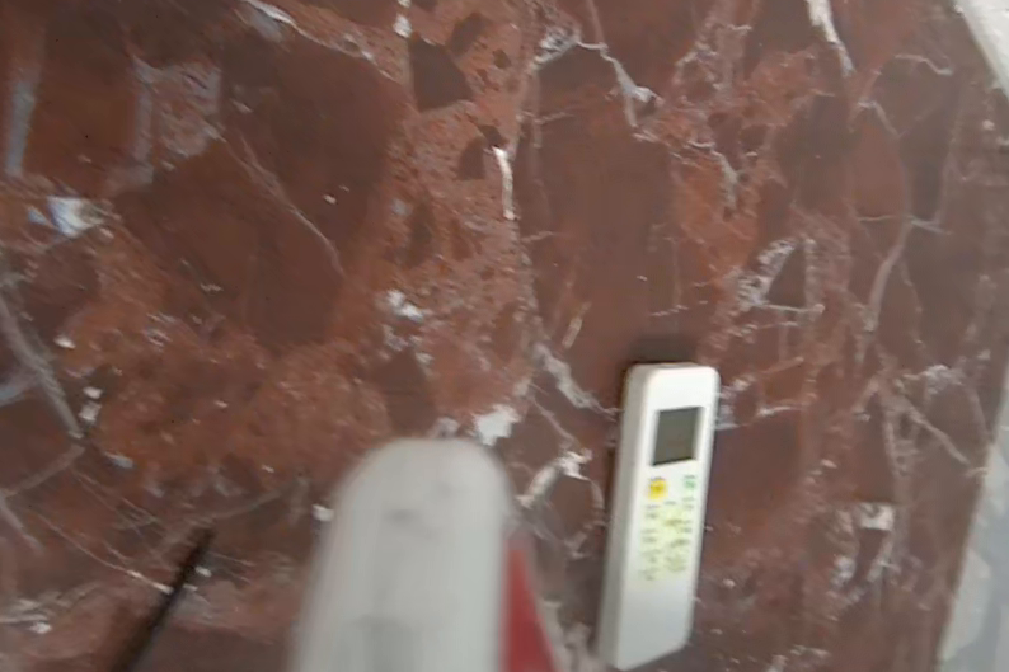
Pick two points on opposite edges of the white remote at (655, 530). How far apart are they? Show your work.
Actual span ≈ 13.2 cm
Edges: (639, 665), (675, 365)
Apparent span = √((675 − 639)² + (665 − 365)²) = 302 px
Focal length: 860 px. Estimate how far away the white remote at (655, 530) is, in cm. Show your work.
Depth = focal length × actual span / apparent span = 860 × 13.2 / 302 = 37.6 cm
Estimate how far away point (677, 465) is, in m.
0.405
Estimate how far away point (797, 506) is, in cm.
51.9
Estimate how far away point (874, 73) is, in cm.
53.3
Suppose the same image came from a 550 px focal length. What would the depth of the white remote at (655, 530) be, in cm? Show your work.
Depth = focal length × actual span / apparent span = 550 × 13.2 / 302 = 24.0 cm
